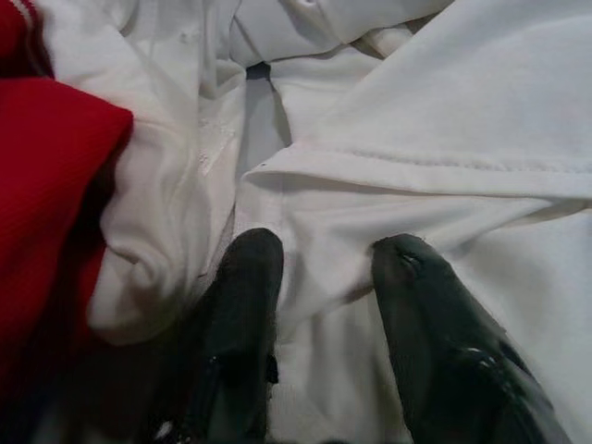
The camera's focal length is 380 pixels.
how far away is point (x=396, y=192) from the camera in this shot

About 4.3 inches.

Estimate depth: point (x=384, y=353).

About 3.7 inches.

Along the viewing direction, how far away is point (x=371, y=223)?

4.1 inches from the camera.

In this picture, how far from the camera is point (x=352, y=245)?

I'd say 4.1 inches.

Depth-wise, point (x=420, y=179) or point (x=153, y=273): which comes first?

Point (x=153, y=273) is closer.

Estimate the camera's range to point (x=125, y=117).

About 3.6 inches.

Measure point (x=371, y=223) to point (x=384, y=353), straight line.

Roughly 1.3 inches in a straight line.

